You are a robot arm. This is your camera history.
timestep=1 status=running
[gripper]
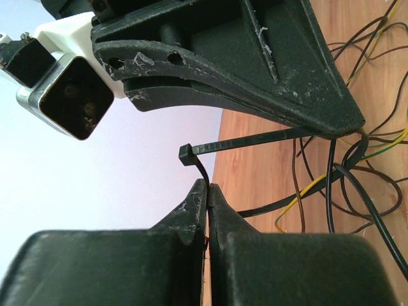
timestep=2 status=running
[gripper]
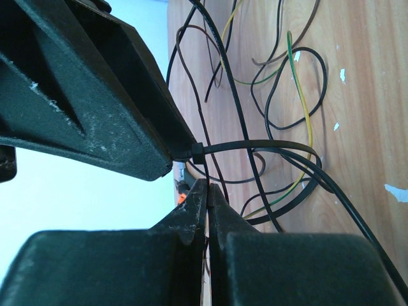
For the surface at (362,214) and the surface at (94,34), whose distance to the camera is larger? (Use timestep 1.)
the surface at (362,214)
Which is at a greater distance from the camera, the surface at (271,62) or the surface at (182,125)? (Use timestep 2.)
the surface at (271,62)
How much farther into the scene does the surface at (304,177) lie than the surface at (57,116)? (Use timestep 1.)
~0.169 metres
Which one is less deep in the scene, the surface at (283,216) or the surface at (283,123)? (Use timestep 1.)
the surface at (283,123)
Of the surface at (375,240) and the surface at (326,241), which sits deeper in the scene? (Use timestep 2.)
the surface at (375,240)
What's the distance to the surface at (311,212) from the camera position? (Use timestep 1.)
~0.287 metres
